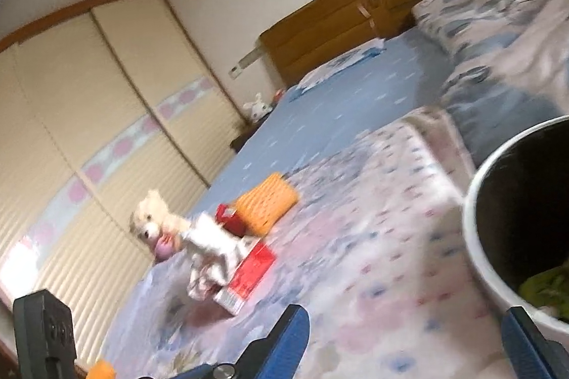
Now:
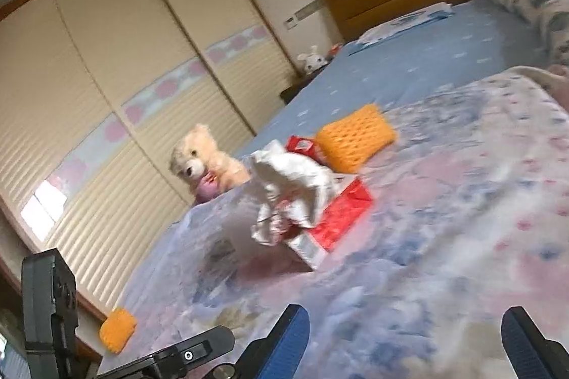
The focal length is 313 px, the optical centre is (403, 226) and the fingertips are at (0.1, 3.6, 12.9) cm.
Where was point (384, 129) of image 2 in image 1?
[286, 193]
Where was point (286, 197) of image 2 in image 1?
[207, 263]
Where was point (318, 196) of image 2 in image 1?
[228, 261]
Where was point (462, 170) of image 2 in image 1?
[337, 226]
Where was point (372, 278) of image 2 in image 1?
[268, 318]
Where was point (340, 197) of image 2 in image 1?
[248, 258]
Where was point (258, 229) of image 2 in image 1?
[192, 288]
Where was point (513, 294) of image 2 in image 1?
[349, 325]
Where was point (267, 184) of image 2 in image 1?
[193, 254]
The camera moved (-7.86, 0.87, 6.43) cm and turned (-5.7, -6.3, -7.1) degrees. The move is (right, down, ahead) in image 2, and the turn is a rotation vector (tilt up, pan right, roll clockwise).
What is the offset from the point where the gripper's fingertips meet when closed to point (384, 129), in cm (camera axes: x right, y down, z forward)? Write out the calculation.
Match in image 1: (286, 193)
Lens distortion: too large to triangulate
Depth by eye ≈ 32.8 cm
Right of the camera ≈ -2.1 cm
Down from the camera ≈ -10.6 cm
From the fingertips = (right, down, depth) - fingertips = (-2.1, -10.6, 32.8) - (0.1, 3.6, 12.9) = (-2.2, -14.2, 19.9) cm
Between the fingers? no
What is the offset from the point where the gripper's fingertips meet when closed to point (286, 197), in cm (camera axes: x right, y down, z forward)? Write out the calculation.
Match in image 1: (207, 263)
Lens distortion: too large to triangulate
Depth by eye ≈ 21.7 cm
Right of the camera ≈ -8.5 cm
Down from the camera ≈ -2.1 cm
From the fingertips = (right, down, depth) - fingertips = (-8.5, -2.1, 21.7) - (0.1, 3.6, 12.9) = (-8.6, -5.7, 8.8) cm
Between the fingers? no
